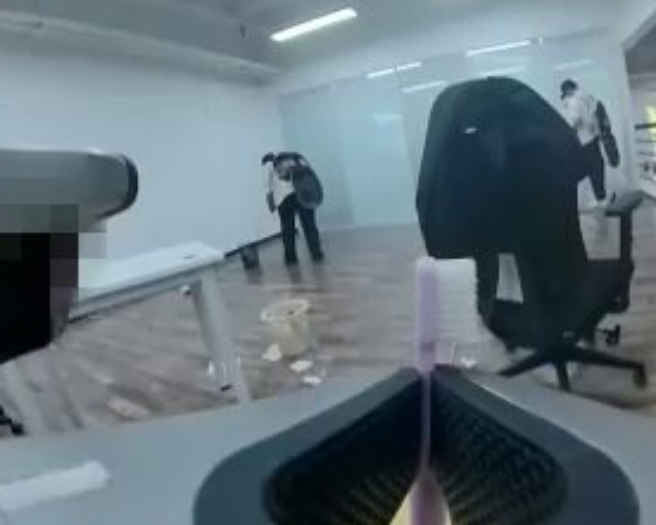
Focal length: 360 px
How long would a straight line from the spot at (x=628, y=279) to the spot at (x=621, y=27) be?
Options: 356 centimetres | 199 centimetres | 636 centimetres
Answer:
356 centimetres
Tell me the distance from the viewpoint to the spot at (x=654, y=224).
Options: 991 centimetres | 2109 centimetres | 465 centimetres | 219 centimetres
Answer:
219 centimetres
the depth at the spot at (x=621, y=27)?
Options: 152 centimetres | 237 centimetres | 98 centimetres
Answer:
237 centimetres
